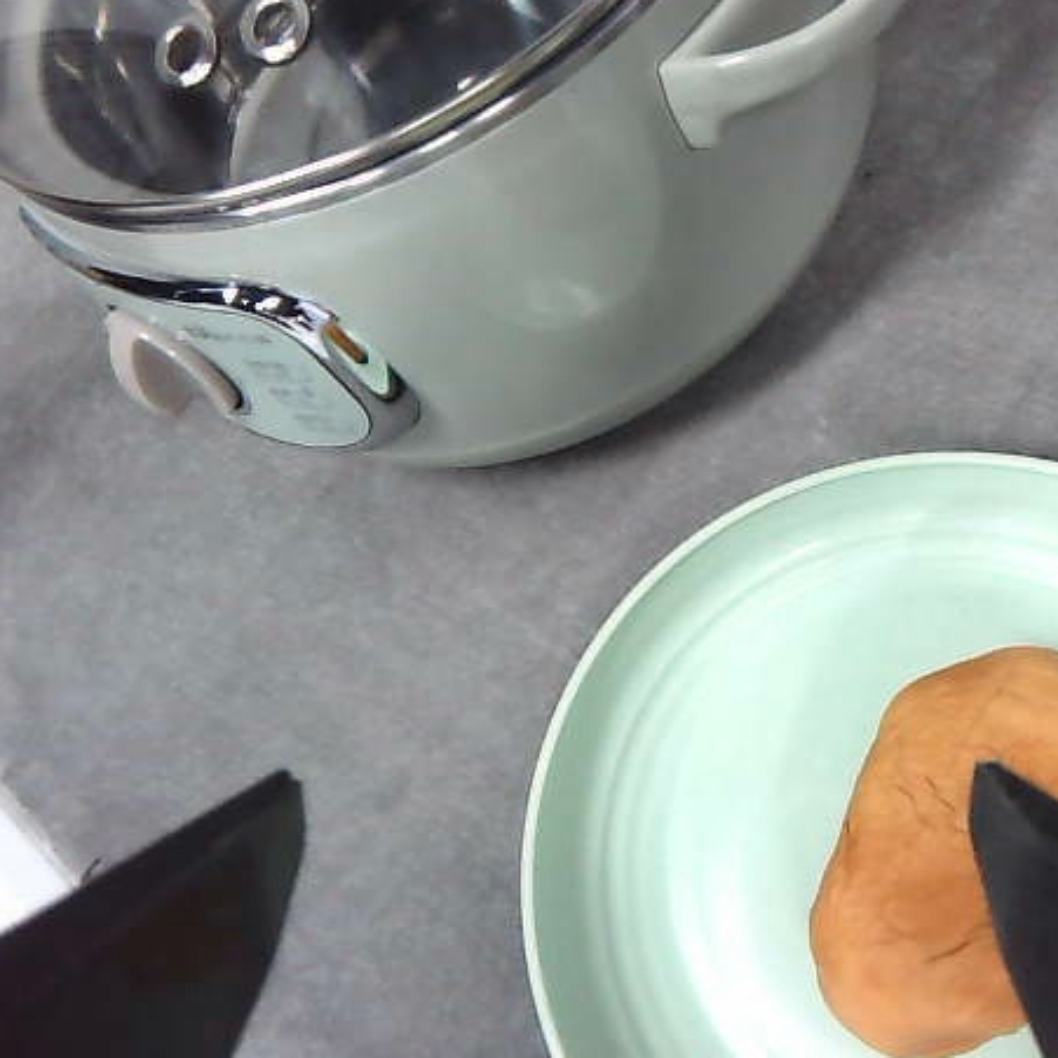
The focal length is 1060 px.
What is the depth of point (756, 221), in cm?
27.5
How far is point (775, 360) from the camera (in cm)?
33.2
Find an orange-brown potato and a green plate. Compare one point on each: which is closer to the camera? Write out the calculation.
Orange-brown potato: at (911, 972), depth ≈ 20.7 cm
Green plate: at (723, 702), depth ≈ 29.0 cm
Comparison: 20.7 < 29.0
Closer: orange-brown potato
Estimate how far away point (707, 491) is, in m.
0.322
